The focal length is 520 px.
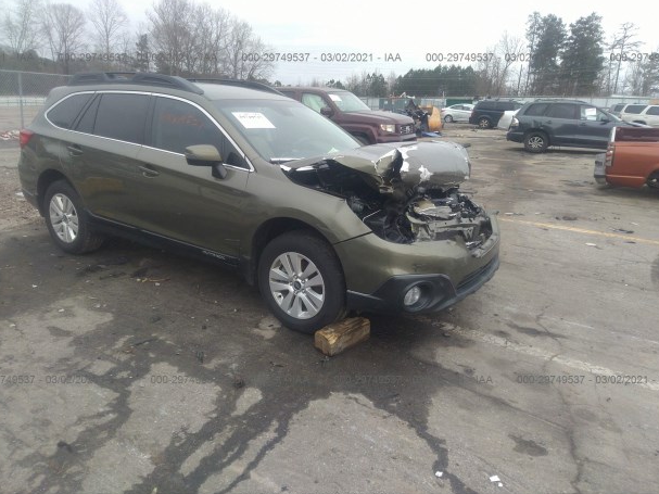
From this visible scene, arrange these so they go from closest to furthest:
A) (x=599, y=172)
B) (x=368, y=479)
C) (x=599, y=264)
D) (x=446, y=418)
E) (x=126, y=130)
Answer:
1. (x=368, y=479)
2. (x=446, y=418)
3. (x=126, y=130)
4. (x=599, y=264)
5. (x=599, y=172)

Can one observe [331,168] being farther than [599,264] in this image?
No

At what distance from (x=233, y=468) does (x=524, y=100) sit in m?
37.8

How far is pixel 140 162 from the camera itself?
4597 millimetres

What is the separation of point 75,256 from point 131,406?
121 inches

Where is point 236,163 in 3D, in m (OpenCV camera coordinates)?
(-0.74, -0.66, 4.07)

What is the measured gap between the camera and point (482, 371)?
3.56 meters

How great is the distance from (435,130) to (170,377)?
22.8 m

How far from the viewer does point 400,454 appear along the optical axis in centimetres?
273

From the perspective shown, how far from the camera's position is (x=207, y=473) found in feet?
8.35

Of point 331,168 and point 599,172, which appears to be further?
point 599,172

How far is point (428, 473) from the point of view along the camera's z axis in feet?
8.51

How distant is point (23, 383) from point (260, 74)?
38730 mm

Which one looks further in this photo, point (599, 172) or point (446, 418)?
point (599, 172)

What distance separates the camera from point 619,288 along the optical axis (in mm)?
5187

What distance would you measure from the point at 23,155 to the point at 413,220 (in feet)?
14.9

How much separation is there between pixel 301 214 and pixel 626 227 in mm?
6029

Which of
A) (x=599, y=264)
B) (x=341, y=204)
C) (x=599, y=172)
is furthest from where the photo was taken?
(x=599, y=172)

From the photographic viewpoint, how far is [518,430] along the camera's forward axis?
297cm

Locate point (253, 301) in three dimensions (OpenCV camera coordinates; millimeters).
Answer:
(-673, 481, 4566)

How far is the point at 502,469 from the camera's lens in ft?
8.66

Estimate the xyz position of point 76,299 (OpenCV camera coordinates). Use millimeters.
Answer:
(-2228, 459, 4535)

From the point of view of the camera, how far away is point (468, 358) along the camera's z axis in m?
3.72
